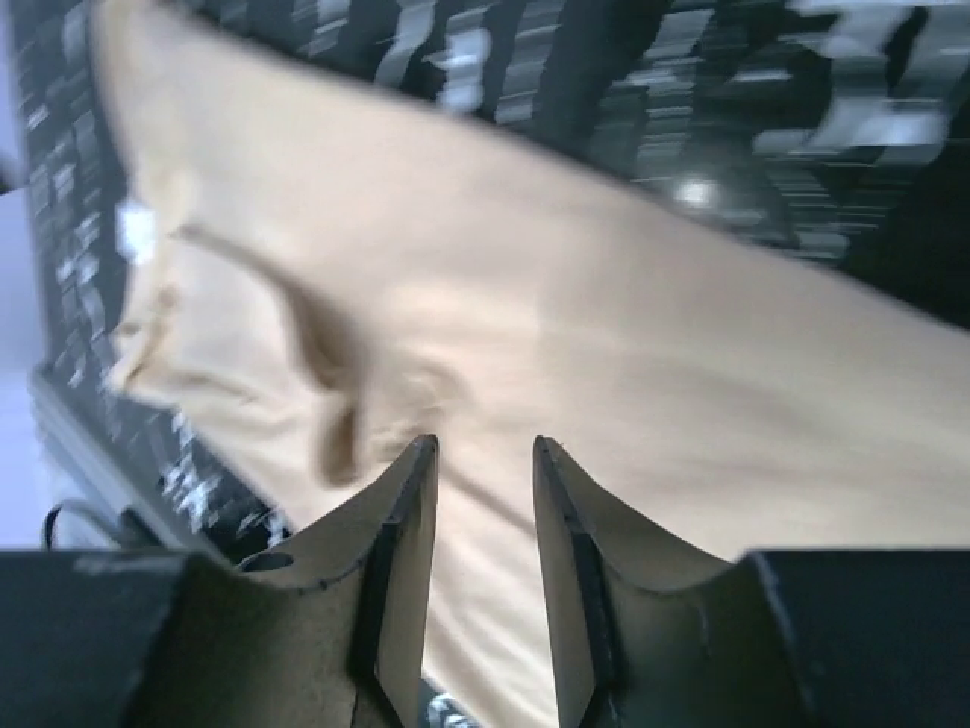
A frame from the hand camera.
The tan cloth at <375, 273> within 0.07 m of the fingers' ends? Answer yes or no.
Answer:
no
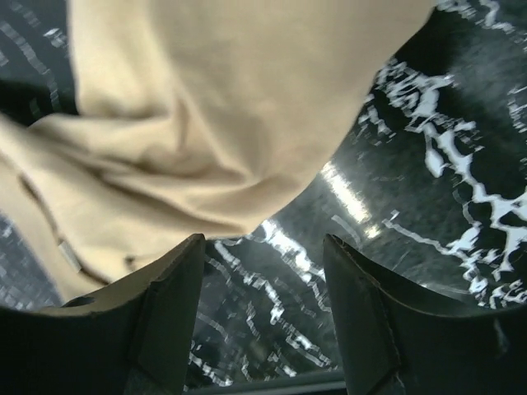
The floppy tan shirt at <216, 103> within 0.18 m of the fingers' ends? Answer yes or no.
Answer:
yes
